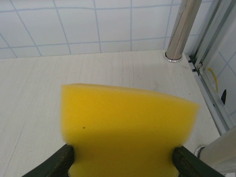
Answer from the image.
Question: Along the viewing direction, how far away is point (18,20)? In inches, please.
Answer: Roughly 11.1 in

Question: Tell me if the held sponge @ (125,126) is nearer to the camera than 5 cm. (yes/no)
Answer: No

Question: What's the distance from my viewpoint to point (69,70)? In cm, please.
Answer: Roughly 23.4 cm

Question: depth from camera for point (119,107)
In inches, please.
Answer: Roughly 3.1 in

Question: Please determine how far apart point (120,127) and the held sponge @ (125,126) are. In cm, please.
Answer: Roughly 0.3 cm

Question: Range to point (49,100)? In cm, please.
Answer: Roughly 20.1 cm

